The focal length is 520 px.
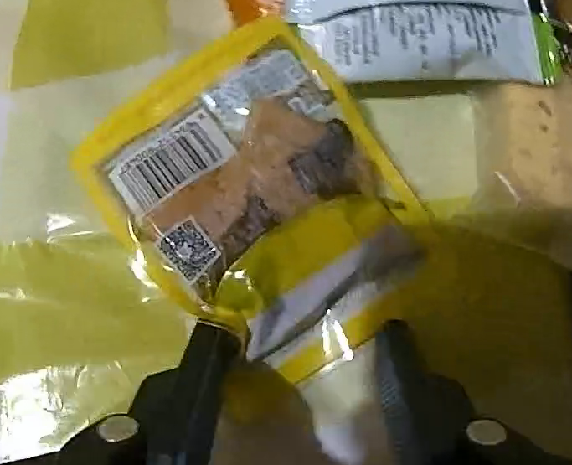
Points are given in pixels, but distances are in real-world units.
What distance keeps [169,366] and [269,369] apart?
25mm

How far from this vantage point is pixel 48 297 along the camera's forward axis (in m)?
0.131

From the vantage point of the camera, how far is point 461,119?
148mm

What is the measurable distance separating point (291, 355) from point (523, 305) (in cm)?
6.5

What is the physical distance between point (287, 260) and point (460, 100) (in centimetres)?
7.6

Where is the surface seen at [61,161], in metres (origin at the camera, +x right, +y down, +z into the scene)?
(-0.067, -0.020, 0.143)

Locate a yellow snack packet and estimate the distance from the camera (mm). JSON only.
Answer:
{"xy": [242, 167], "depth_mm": 134}

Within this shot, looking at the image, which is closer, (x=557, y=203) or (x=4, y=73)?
(x=557, y=203)

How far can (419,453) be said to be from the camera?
7.7cm

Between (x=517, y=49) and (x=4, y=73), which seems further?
(x=4, y=73)

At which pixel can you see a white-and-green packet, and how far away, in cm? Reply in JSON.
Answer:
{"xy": [418, 7], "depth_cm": 13.0}

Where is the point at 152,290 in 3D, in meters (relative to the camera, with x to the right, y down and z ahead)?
(-0.035, 0.015, 0.132)

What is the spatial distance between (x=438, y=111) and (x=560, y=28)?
0.048 meters

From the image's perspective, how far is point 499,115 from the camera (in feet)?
0.467

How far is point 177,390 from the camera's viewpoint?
9.2 cm

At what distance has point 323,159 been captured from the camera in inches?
5.32

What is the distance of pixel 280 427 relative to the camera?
0.400 feet

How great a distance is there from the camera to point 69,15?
0.160m
